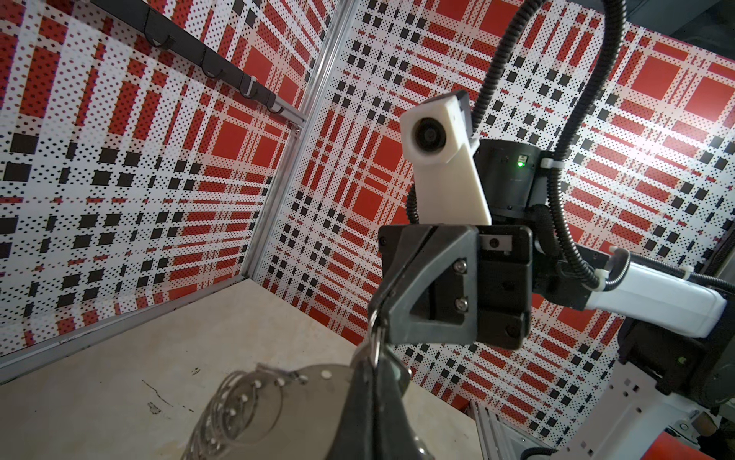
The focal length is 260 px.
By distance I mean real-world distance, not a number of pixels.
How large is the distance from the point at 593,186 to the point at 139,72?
88.6cm

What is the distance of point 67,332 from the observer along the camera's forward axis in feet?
1.375

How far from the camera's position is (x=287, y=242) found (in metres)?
0.787

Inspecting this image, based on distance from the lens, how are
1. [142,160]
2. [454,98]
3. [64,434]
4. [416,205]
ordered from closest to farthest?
[454,98] → [416,205] → [64,434] → [142,160]

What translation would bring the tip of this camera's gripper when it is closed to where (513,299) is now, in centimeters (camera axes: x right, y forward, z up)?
(8.5, 6.1, 1.1)

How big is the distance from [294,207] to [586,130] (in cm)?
76.8

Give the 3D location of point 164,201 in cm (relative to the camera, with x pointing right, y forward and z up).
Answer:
(-39.0, 48.4, 4.6)

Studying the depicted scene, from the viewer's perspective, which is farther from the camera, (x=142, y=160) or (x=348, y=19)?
(x=348, y=19)

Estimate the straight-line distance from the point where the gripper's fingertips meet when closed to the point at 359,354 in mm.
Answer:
16

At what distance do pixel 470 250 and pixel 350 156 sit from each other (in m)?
0.617

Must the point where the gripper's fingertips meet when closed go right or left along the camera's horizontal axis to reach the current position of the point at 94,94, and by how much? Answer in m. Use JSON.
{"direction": "left", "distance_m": 0.350}

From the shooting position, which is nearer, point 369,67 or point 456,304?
point 456,304

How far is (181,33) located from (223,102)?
15.8 centimetres

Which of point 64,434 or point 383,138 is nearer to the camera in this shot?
point 64,434

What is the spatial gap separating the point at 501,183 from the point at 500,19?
24.37 inches

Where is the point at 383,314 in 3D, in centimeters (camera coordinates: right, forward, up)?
(0.4, 11.0, -3.4)

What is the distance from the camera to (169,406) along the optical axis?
37.5cm

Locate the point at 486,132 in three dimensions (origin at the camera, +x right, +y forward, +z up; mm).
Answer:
(284, 647, 223)

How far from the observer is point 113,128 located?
0.361m

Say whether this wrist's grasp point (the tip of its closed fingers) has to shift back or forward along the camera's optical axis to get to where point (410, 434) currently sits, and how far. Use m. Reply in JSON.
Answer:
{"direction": "back", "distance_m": 0.034}

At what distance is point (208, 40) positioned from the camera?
0.411 meters

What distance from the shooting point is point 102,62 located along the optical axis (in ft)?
1.038

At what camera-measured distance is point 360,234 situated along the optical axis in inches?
29.09

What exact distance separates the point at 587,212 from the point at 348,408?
0.759 metres

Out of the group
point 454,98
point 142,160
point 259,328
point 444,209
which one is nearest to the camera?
point 454,98

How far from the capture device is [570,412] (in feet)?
2.188

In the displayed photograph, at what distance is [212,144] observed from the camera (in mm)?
513
